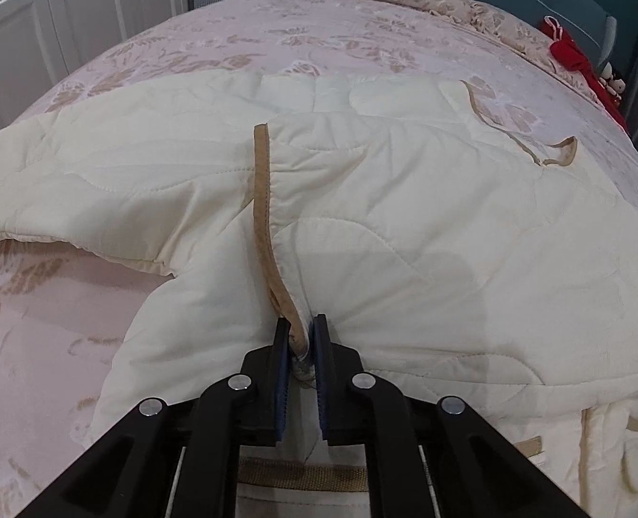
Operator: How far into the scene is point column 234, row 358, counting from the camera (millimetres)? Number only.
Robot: 97
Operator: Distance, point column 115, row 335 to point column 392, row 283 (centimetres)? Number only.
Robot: 13.0
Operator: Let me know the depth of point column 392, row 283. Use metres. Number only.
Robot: 0.121
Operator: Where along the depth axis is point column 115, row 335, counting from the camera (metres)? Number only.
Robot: 0.111
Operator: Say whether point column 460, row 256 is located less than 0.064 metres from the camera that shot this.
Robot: No.
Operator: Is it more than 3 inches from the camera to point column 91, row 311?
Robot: Yes.
